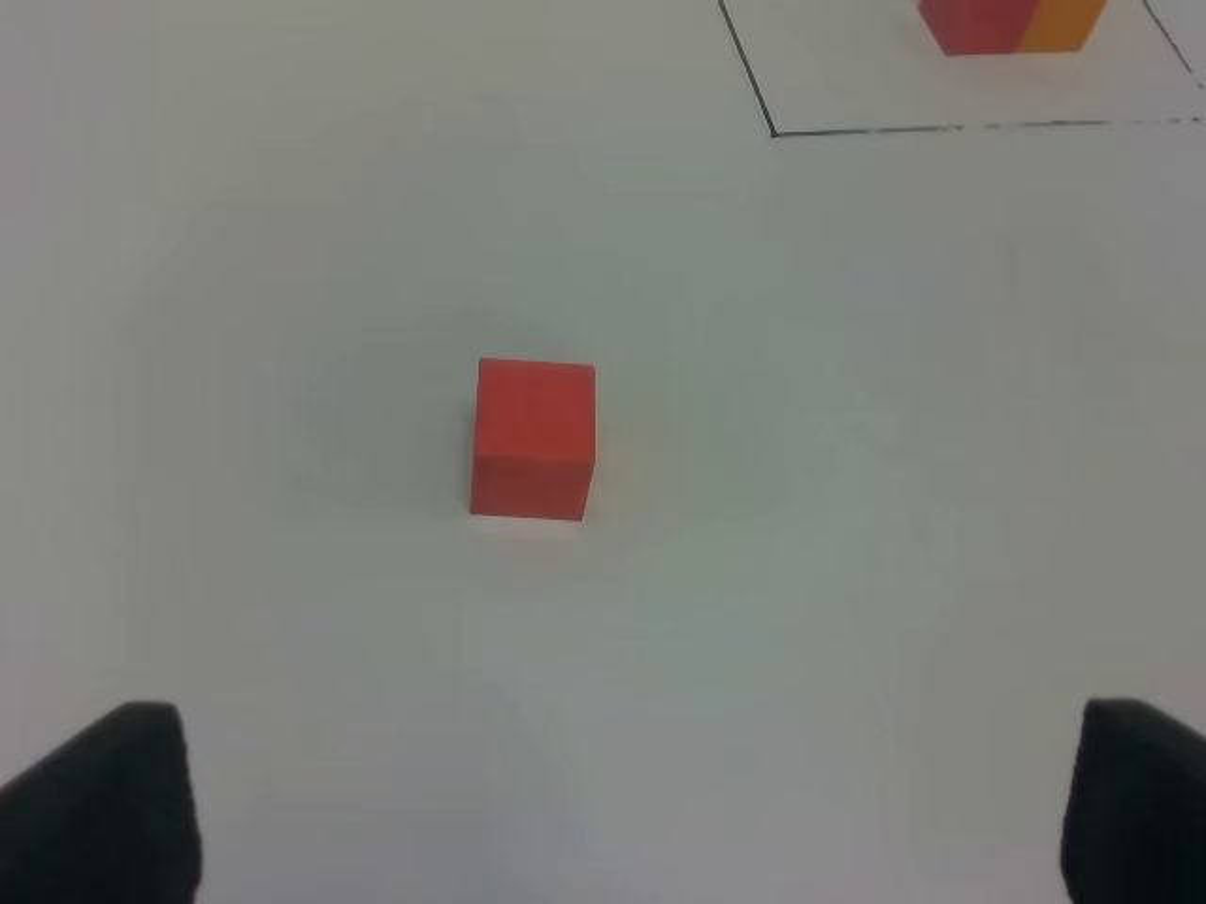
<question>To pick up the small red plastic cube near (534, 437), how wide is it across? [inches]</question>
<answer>Roughly 1.5 inches.</answer>
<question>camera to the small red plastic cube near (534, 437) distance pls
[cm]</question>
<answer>The depth is 37.2 centimetres.</answer>
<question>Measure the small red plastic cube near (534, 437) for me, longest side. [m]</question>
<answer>About 0.054 metres.</answer>
